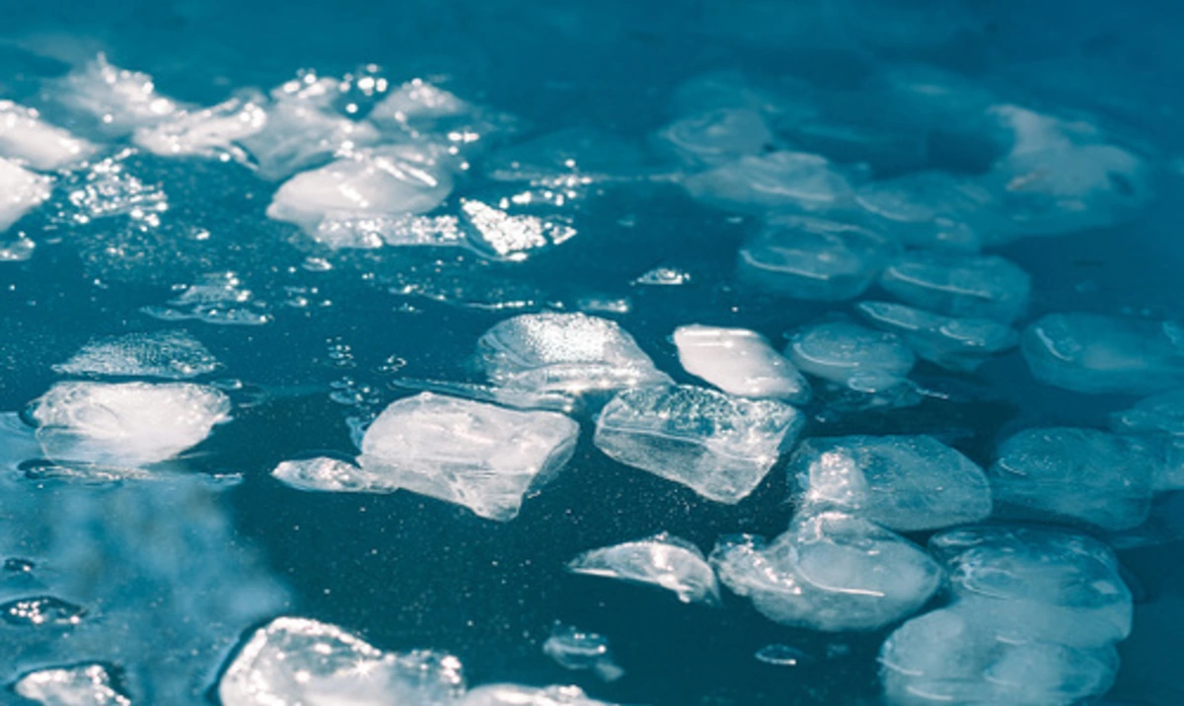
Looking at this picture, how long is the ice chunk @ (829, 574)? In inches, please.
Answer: 2.0
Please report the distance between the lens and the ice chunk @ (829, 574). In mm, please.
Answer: 385
